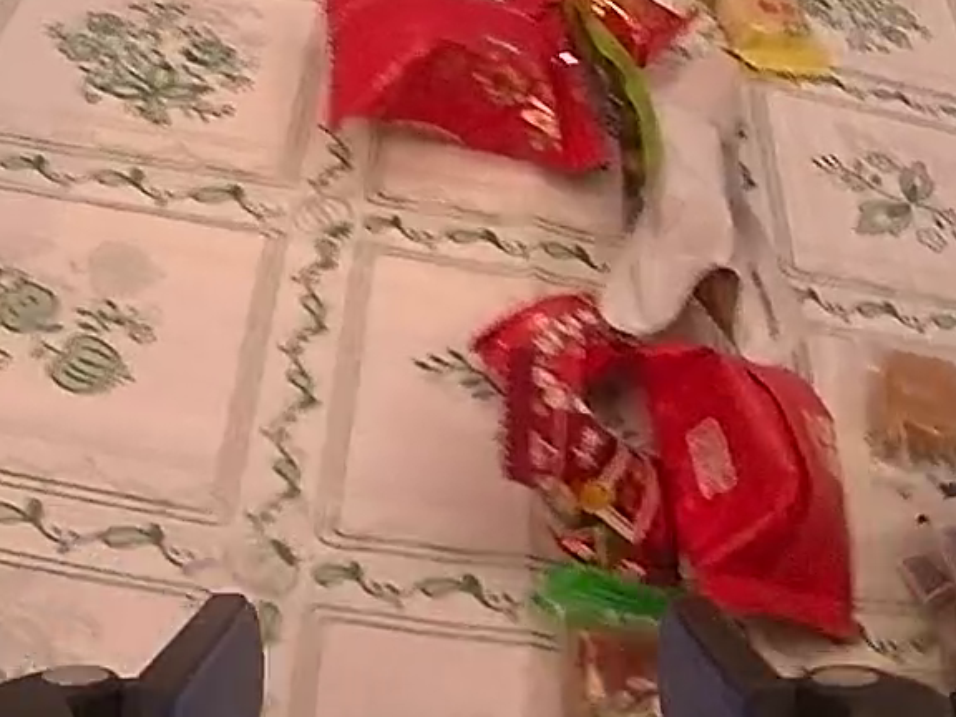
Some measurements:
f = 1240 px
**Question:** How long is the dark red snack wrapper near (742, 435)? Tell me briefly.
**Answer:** End to end, the dark red snack wrapper near (742, 435) spans about 5.1 cm.

